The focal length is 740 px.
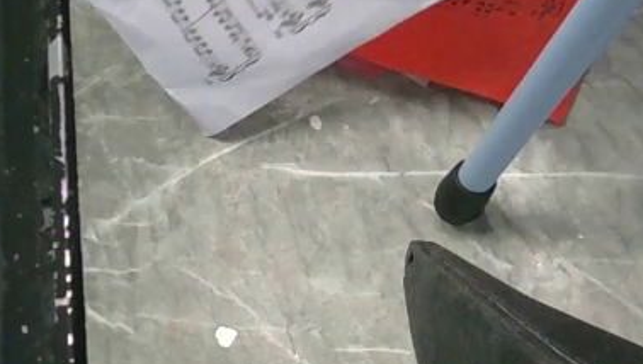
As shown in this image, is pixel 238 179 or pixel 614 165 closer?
pixel 614 165

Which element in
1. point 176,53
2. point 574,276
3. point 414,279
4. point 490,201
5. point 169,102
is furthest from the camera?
point 169,102

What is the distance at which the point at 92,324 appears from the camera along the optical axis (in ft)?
1.141

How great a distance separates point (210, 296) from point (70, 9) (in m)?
0.219

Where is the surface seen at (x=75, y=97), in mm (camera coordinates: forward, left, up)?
(409, 142, 48)

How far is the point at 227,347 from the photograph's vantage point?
1.054 ft

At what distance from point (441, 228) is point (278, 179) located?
0.079 meters

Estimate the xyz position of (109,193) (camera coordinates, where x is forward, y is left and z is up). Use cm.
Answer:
(37.5, 11.1, -0.6)

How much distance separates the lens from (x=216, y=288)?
0.334 meters

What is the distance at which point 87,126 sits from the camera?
0.399 m

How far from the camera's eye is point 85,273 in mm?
360

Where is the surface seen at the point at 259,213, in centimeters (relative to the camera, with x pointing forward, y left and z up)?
(34.2, 3.0, -1.4)

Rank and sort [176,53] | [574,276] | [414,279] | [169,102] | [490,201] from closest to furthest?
[414,279] → [574,276] → [490,201] → [176,53] → [169,102]

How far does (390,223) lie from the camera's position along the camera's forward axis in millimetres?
320

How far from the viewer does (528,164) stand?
0.311 metres

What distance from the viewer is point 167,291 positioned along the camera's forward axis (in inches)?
13.42

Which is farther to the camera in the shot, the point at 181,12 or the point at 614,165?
the point at 181,12

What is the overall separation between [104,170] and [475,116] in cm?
18.9

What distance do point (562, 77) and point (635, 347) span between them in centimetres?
14.3

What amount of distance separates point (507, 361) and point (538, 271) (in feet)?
0.664

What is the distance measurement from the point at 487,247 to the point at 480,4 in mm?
110

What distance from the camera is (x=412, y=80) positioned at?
0.343 meters

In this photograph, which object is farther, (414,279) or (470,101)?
(470,101)
